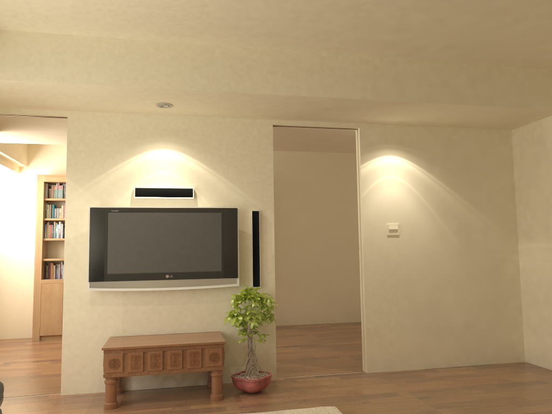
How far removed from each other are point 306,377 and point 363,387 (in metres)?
0.61

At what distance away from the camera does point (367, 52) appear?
4230 millimetres

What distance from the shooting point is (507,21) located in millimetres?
3699

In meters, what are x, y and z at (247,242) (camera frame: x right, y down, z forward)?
(-0.29, 0.35, 4.74)

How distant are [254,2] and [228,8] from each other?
0.20 metres

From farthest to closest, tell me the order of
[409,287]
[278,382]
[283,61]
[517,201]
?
1. [517,201]
2. [409,287]
3. [278,382]
4. [283,61]

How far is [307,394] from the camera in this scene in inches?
165

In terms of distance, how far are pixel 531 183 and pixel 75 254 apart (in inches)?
187

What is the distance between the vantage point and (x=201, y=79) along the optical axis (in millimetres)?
3998

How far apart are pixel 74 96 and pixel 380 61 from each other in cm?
271

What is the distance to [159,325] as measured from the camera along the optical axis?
4.50 metres

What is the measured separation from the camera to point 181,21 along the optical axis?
11.9 ft

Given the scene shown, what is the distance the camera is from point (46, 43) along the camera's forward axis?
377cm

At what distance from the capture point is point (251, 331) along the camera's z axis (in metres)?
4.62

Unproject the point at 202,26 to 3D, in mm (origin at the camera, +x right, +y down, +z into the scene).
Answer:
(-569, -1398, 3696)

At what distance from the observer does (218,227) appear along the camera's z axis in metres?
4.58

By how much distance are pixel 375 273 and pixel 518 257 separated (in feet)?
5.66

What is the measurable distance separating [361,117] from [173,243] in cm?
225

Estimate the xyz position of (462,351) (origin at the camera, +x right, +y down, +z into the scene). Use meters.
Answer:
(2.00, 1.55, 5.12)

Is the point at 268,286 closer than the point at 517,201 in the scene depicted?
Yes

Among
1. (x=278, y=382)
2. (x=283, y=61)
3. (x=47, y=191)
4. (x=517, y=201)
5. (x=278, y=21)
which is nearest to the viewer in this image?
(x=278, y=21)

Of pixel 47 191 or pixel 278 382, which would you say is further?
pixel 47 191

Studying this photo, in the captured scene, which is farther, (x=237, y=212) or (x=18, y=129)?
(x=18, y=129)
